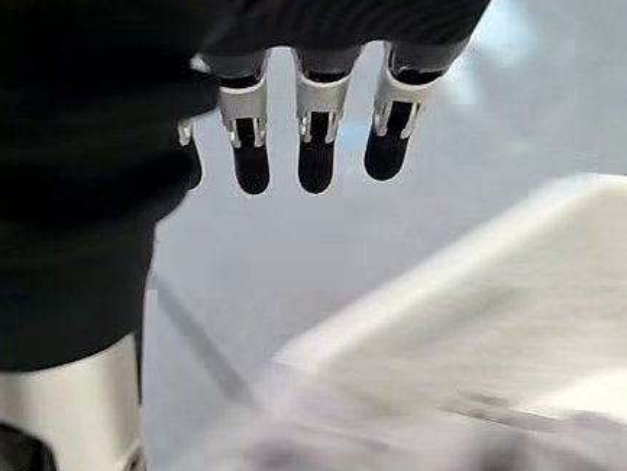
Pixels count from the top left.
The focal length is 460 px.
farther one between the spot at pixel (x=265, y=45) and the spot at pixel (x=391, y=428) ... the spot at pixel (x=391, y=428)
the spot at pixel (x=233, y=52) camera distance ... 10.0 cm
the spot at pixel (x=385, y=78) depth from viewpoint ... 14.9 cm
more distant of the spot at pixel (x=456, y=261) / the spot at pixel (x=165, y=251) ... the spot at pixel (x=165, y=251)
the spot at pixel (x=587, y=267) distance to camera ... 30.5 cm
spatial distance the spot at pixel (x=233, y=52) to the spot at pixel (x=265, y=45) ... 0.7 cm
